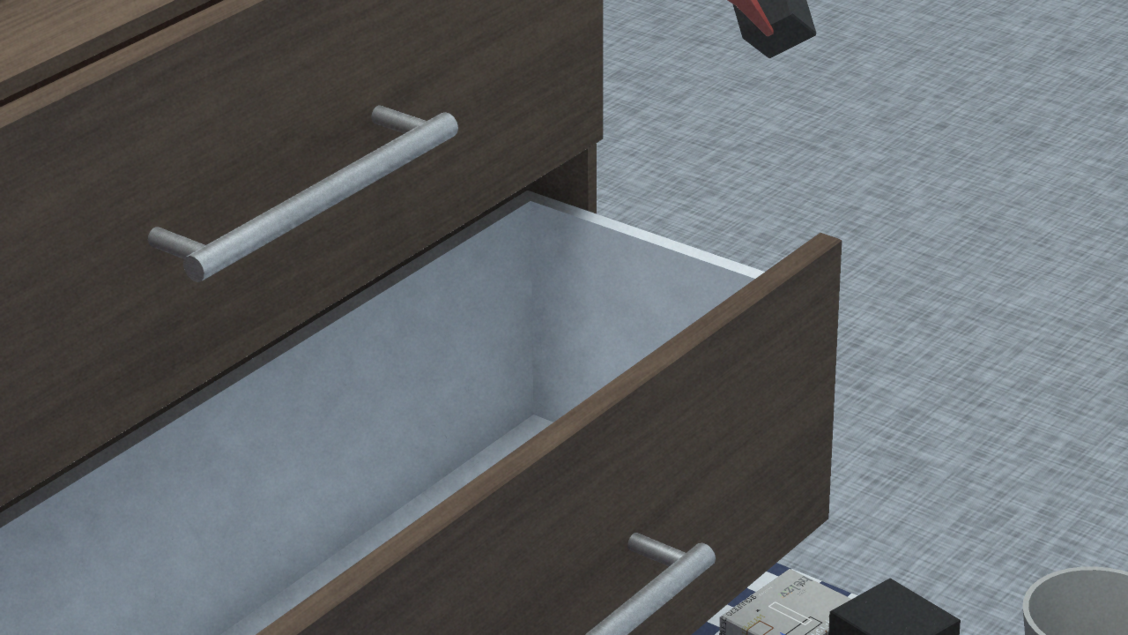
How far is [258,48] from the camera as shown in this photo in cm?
112.1

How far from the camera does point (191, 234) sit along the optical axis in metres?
1.122

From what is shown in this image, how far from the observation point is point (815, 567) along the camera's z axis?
3.090 meters

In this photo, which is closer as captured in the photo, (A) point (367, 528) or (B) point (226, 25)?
(B) point (226, 25)

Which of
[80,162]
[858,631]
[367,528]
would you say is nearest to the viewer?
[80,162]

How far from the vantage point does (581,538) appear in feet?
3.845

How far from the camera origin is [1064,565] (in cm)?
308.9

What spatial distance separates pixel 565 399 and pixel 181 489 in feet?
0.846

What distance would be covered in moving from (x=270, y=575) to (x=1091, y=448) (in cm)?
213.1

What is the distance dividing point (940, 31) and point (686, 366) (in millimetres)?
3180

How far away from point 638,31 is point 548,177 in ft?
9.695

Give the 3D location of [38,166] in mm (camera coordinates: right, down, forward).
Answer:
(-192, -55, 1040)

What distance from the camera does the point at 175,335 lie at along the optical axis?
113.3cm

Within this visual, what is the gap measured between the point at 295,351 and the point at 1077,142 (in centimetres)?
285.4

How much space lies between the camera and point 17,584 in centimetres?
115.6

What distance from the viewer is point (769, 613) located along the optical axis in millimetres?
1537

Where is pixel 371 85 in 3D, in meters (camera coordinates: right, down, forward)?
(-0.080, -0.097, 1.187)

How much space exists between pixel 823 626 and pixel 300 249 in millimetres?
467

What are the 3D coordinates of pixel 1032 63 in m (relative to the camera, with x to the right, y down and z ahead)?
(0.692, -0.374, 4.202)

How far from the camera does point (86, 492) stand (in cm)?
117.4

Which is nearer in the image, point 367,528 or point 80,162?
point 80,162

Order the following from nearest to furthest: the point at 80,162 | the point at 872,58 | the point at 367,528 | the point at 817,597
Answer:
the point at 80,162 → the point at 367,528 → the point at 817,597 → the point at 872,58
